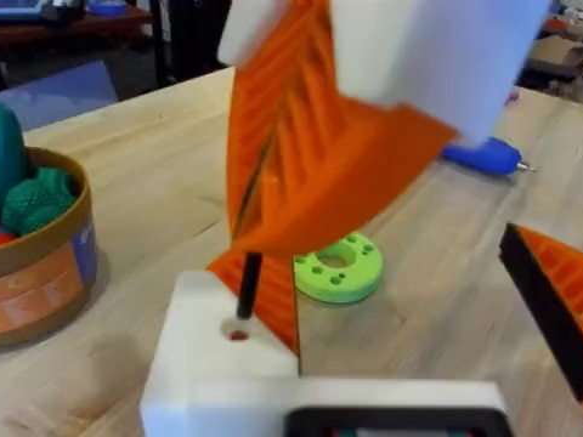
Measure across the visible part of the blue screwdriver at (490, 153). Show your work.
Physical size ≈ 4.6 cm
Edges: (484, 173), (496, 138)
Size in pixels = √((496 - 484)² + (173 - 138)²) = 37 px
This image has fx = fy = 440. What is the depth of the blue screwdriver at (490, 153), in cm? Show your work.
Distance = focal length · physical size / size in pixels = 440 · 4.6 / 37 = 54.7 cm
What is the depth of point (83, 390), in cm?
30.2
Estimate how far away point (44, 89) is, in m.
1.450
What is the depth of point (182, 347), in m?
0.118
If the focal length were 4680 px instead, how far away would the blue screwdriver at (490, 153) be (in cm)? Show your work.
Distance = focal length · physical size / size in pixels = 4680 · 4.6 / 37 = 581.8 cm
